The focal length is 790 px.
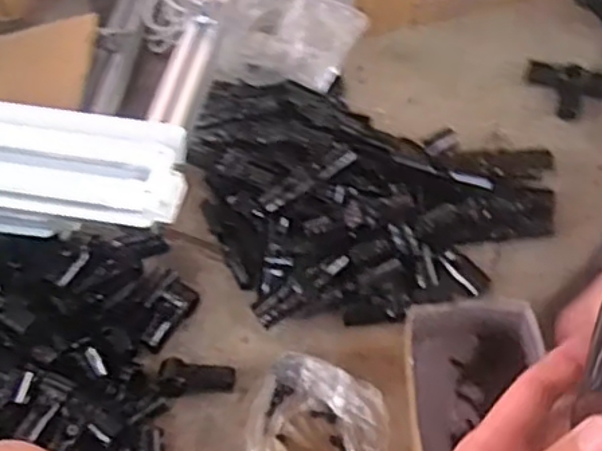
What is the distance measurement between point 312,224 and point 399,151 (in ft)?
0.492

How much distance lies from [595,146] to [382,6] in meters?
0.363

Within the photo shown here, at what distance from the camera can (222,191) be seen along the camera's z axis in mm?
1001

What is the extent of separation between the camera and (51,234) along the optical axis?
94.2cm

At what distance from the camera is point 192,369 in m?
0.896

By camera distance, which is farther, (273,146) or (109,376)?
(273,146)

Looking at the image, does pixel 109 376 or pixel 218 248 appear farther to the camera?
pixel 218 248

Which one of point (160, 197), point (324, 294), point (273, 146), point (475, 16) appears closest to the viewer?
point (160, 197)

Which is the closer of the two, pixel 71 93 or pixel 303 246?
pixel 303 246

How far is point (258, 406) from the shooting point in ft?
2.845

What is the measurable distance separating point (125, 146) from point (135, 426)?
340 mm

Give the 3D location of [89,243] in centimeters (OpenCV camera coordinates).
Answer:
(-25.1, 2.0, 96.9)

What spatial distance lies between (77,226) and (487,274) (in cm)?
50.5

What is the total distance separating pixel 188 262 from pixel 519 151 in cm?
45.1

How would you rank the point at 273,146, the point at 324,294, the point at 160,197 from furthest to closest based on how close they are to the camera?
the point at 273,146
the point at 324,294
the point at 160,197

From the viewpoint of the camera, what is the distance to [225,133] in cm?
104.3

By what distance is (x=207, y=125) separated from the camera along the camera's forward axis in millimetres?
1048

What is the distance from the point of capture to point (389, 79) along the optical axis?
44.78 inches

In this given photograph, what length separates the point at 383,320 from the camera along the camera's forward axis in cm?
90.9

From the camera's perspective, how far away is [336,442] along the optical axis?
2.816 feet

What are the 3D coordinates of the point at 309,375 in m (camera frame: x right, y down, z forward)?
(0.011, 0.159, 0.854)

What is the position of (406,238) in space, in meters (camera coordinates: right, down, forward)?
(0.124, 0.015, 0.914)

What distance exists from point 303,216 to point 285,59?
236 mm
